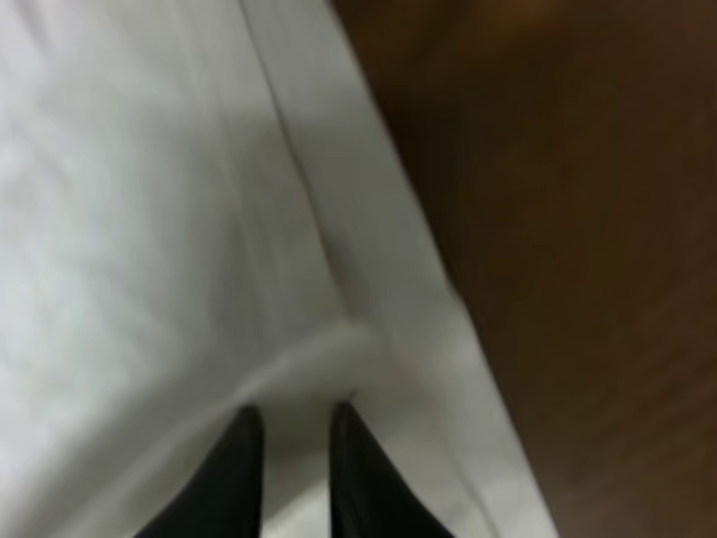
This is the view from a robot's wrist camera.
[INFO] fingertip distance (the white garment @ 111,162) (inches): 3.6
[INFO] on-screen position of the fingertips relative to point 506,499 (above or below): above
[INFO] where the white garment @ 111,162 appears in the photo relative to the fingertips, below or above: above
